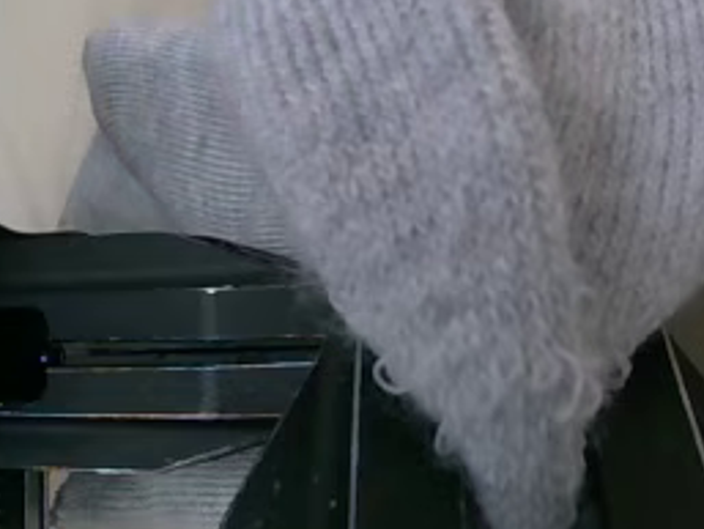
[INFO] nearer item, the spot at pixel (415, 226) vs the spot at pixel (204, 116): the spot at pixel (415, 226)
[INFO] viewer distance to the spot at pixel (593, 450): 2.5 inches
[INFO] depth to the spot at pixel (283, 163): 2.7 inches
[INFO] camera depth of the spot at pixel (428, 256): 2.6 inches
